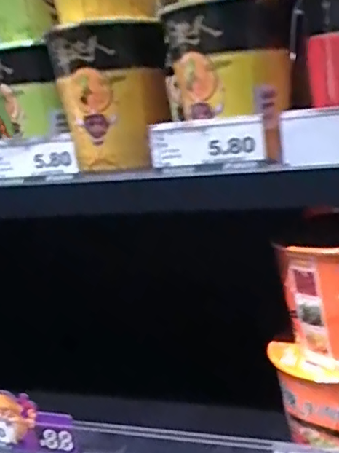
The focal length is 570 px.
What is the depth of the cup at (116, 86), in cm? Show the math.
Edge pixels: (107, 19), (107, 170)
Real size ≈ 12.6 cm
Size in pixels = 170 - 19 = 151 px
Distance from the camera = focal length · real size / size in pixels = 570 · 12.6 / 151 = 47.6 cm
